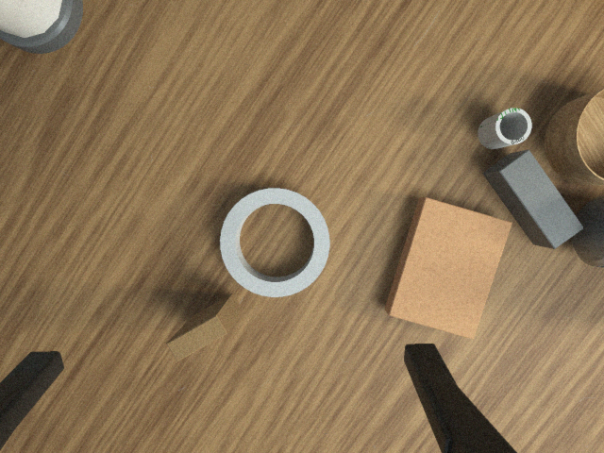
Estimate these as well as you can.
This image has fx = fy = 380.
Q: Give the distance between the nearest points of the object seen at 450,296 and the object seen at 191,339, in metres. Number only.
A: 0.147
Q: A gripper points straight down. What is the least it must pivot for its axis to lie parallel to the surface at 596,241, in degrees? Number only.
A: 0
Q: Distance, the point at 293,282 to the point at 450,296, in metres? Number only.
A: 0.154
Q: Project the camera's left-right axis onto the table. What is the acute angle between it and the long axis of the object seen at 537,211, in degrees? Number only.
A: 53
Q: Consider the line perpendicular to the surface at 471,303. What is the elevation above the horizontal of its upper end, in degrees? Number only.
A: 90
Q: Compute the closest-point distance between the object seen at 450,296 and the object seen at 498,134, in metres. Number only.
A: 0.065
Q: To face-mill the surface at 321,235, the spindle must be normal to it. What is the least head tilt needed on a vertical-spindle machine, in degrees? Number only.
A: 0
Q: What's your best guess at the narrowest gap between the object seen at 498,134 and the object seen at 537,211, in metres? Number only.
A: 0.009
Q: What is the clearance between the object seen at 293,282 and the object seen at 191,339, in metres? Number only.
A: 0.019
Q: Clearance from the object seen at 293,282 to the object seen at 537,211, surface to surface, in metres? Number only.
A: 0.165
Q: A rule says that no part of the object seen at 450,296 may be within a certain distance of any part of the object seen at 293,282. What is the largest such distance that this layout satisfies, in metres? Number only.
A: 0.074
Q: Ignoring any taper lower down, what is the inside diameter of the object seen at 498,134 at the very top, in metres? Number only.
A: 0.025
